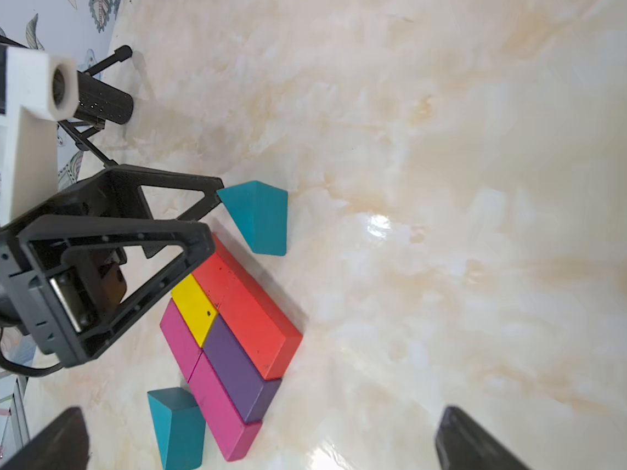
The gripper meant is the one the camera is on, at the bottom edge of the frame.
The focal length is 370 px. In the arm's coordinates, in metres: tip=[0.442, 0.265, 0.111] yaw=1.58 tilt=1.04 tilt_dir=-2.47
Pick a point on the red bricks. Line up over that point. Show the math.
Red bricks: pixel (253, 307)
Where the gripper would land: (426, 396)
Offset right in the picture ≈ -0.096 m
Offset up in the picture ≈ 0.039 m
Picture right, in the arm's axes = (cos(yaw), sin(yaw)) = (cos(1.58), sin(1.58)) = (-0.009, 1.000)
Picture up, in the arm's axes = (-sin(yaw), cos(yaw)) = (-1.000, -0.009)
Move = offset right × picture right + offset up × picture up = -0.096 × (-0.009, 1.000) + 0.039 × (-1.000, -0.009) = (-0.038, -0.096) m
New position = tip + move = (0.442, 0.265) + (-0.038, -0.096) = (0.404, 0.169) m
Length of the move = √((-0.038)² + (-0.096)²) = 0.103 m
Already lined up (within 0.02 m)? 0.103 ≥ 0.02, so no
